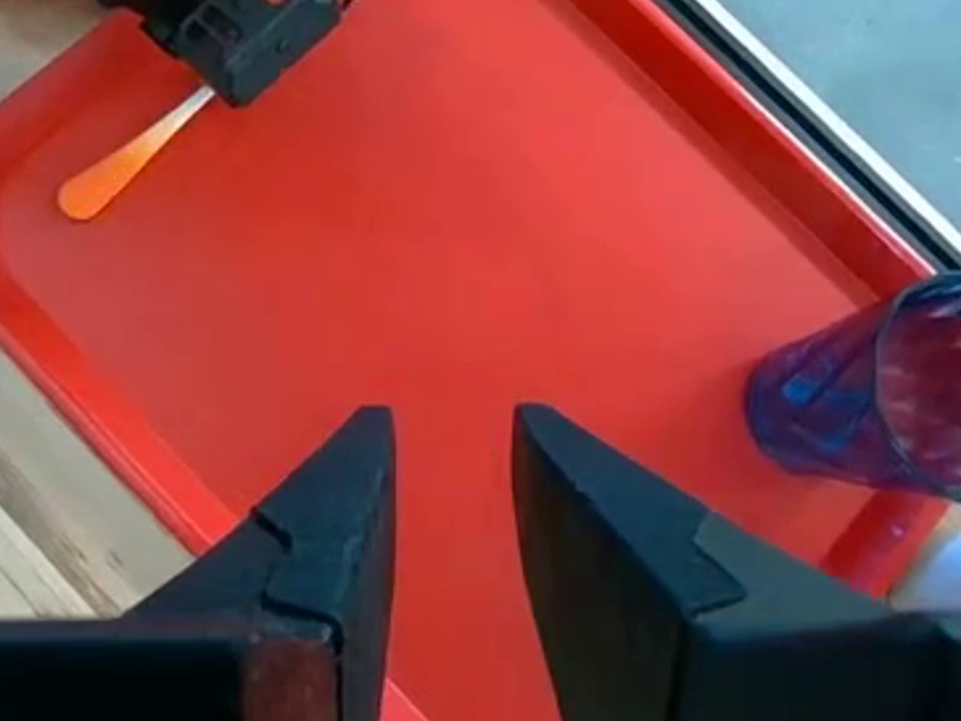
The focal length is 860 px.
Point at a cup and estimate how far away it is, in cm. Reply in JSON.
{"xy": [920, 402], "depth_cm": 38.4}
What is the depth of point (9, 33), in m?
0.433
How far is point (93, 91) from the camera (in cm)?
42.4
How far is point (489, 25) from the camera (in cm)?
46.1
